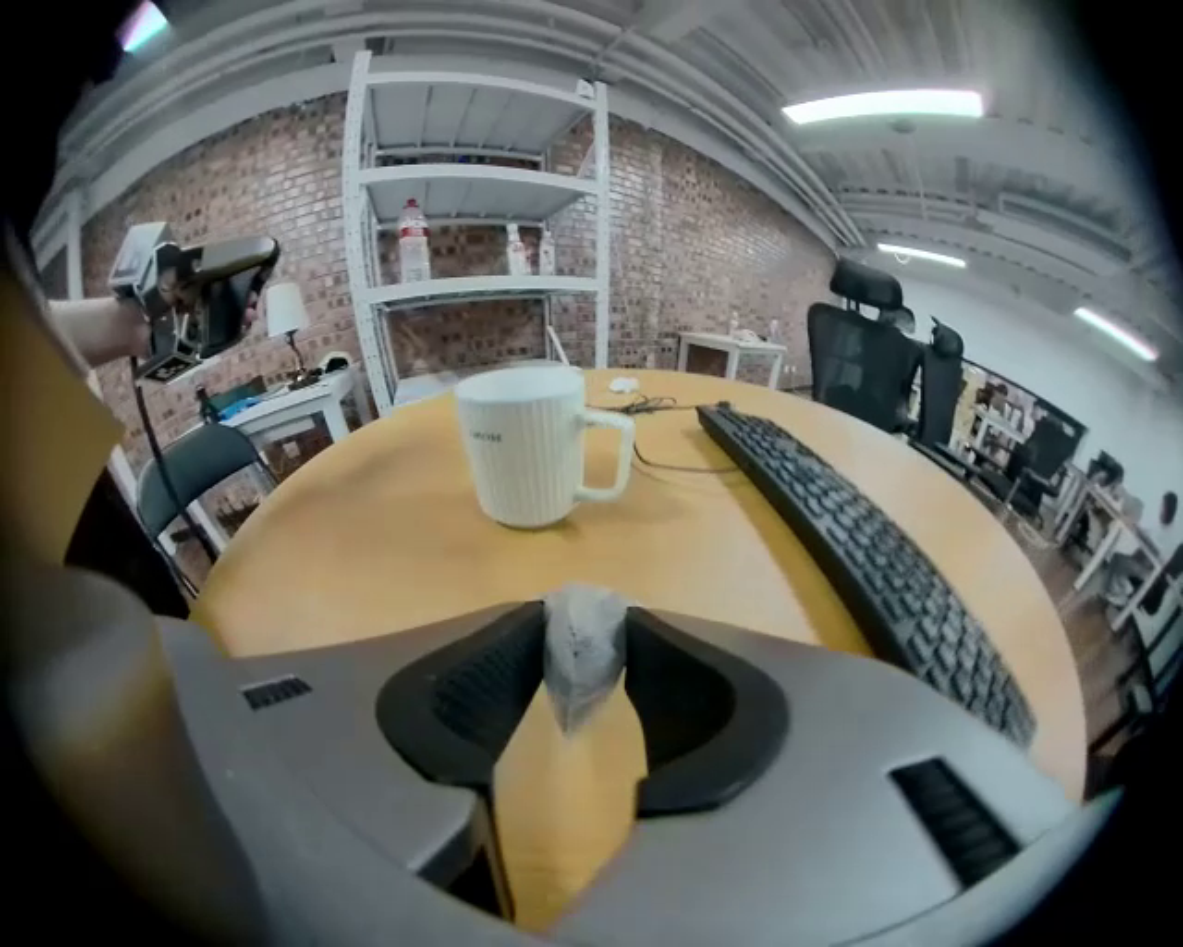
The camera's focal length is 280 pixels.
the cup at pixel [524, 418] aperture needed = 112 millimeters
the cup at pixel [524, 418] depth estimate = 160 millimeters
